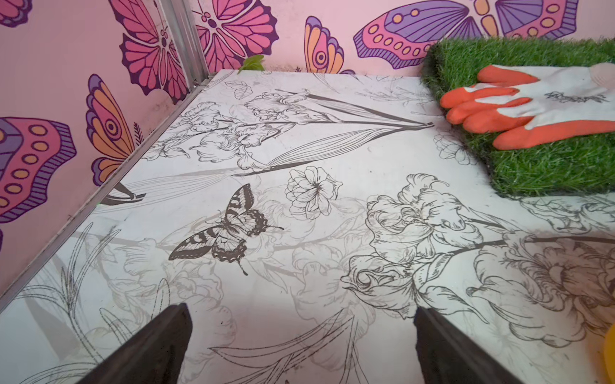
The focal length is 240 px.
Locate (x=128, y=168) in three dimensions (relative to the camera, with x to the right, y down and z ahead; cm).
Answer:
(-19.8, -2.5, 26.2)

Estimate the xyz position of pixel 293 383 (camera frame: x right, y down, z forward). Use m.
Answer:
(-0.008, 0.101, 0.140)

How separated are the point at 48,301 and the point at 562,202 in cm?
41.5

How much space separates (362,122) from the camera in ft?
1.00

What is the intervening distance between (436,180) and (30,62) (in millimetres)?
406

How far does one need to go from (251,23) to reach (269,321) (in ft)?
1.38

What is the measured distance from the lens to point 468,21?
0.35 metres

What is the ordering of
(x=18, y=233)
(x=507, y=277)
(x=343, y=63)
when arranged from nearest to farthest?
1. (x=507, y=277)
2. (x=18, y=233)
3. (x=343, y=63)

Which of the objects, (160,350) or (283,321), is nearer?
(160,350)

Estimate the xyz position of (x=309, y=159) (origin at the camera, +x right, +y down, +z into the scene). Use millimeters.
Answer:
(1, -34, 263)

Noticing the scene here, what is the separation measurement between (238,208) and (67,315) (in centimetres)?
13.4

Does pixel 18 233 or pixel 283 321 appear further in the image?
pixel 18 233

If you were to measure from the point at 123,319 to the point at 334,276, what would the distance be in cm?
14.6

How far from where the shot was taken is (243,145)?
283 mm

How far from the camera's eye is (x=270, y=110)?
0.33m

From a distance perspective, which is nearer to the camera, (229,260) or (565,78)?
(229,260)

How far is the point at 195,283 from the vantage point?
178 millimetres

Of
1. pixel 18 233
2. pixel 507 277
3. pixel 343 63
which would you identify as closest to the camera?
pixel 507 277

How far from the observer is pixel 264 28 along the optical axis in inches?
15.51

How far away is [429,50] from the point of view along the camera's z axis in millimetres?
355

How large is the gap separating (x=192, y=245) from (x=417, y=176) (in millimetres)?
215

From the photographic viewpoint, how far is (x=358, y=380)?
140 millimetres

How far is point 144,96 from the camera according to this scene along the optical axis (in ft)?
1.18
